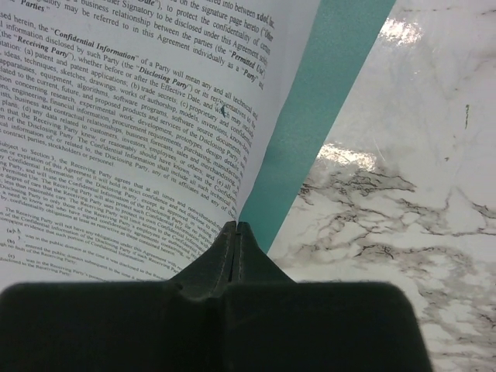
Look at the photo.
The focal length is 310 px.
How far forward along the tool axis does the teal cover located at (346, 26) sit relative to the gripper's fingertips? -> about 7 centimetres
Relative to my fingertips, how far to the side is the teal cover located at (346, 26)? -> right 5 centimetres
